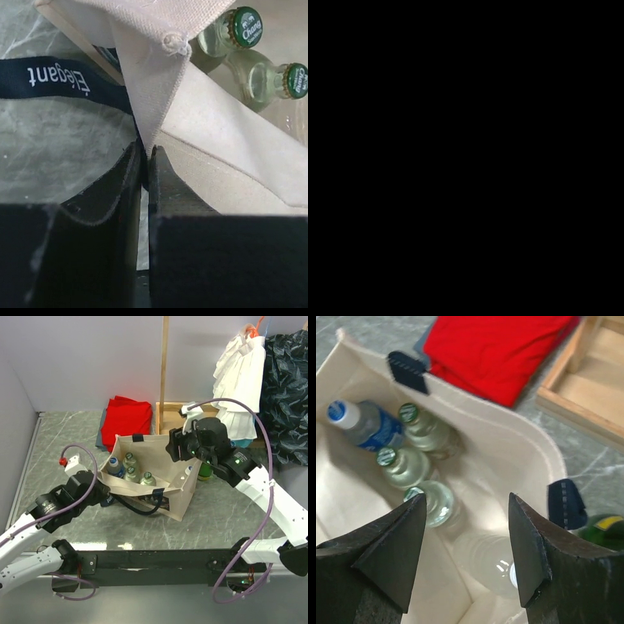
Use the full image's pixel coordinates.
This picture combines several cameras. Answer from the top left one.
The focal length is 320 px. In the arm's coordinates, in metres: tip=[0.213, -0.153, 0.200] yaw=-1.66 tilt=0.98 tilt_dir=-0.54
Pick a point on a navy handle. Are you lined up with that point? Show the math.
Navy handle: at (51, 79)
Where the gripper would land if lowered vertically: (46, 124)
Gap right in the picture ≈ 0.003 m
Gap up in the picture ≈ 0.043 m
Picture right, in the arm's axes = (cos(yaw), sin(yaw)) = (cos(-1.66), sin(-1.66)) = (-0.089, -0.996)
Picture up, in the arm's axes = (-sin(yaw), cos(yaw)) = (0.996, -0.089)
Move = gap right × picture right + gap up × picture up = 0.003 × (-0.089, -0.996) + 0.043 × (0.996, -0.089) = (0.043, -0.007) m
Goal = tip + move = (0.213, -0.153) + (0.043, -0.007) = (0.256, -0.160) m
Length of the move = √(0.043² + (-0.007)²) = 0.044 m
Lined up (within 0.02 m)? 0.044 ≥ 0.02, so no
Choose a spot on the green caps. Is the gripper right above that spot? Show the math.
Green caps: at (247, 26)
Where the gripper would land if lowered vertically: (46, 124)
Gap right in the picture ≈ 0.085 m
Gap up in the picture ≈ 0.073 m
Picture right, in the arm's axes = (cos(yaw), sin(yaw)) = (cos(-1.66), sin(-1.66)) = (-0.089, -0.996)
Picture up, in the arm's axes = (-sin(yaw), cos(yaw)) = (0.996, -0.089)
Move = gap right × picture right + gap up × picture up = 0.085 × (-0.089, -0.996) + 0.073 × (0.996, -0.089) = (0.065, -0.091) m
Goal = tip + move = (0.213, -0.153) + (0.065, -0.091) = (0.278, -0.244) m
Length of the move = √(0.065² + (-0.091)²) = 0.112 m
Lined up (within 0.02 m)? 0.112 ≥ 0.02, so no
